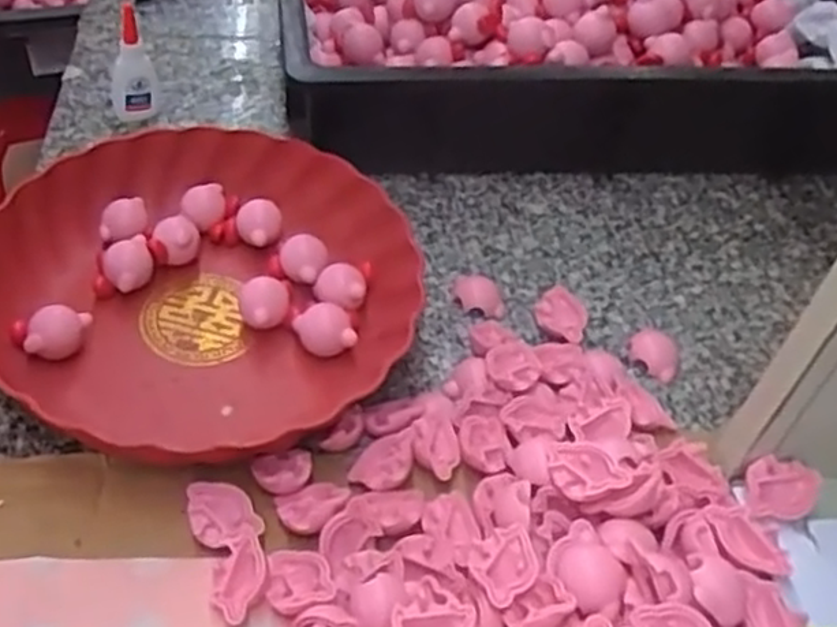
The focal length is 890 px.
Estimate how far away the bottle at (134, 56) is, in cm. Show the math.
Edge pixels: (130, 2), (130, 122)
Physical span ≈ 8.7 cm
Apparent span = 122 - 2 = 120 px
Depth = focal length * physical span / apparent span = 890 * 8.7 / 120 = 64.5 cm
